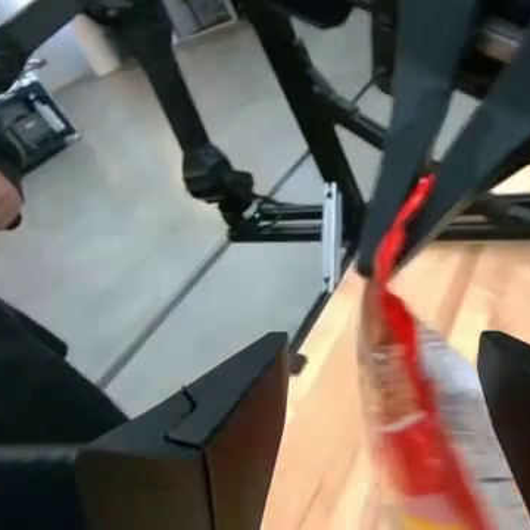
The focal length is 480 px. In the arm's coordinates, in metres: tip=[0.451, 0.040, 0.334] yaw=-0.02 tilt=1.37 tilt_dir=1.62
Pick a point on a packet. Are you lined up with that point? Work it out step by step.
Packet: pixel (415, 398)
Spot straight below the gripper: (407, 413)
Gap right in the image ≈ 0.003 m
Gap up in the image ≈ 0.003 m
Image right, in the arm's axes = (cos(yaw), sin(yaw)) = (cos(-0.02), sin(-0.02)) = (1.000, -0.020)
Image up, in the arm's axes = (-sin(yaw), cos(yaw)) = (0.020, 1.000)
Move = gap right × image right + gap up × image up = 0.003 × (1.000, -0.020) + 0.003 × (0.020, 1.000) = (0.003, 0.003) m
New position = tip + move = (0.451, 0.040) + (0.003, 0.003) = (0.454, 0.043) m
Distance to move = √(0.003² + 0.003²) = 0.004 m
Lined up (within 0.02 m)? 0.004 < 0.02, so yes
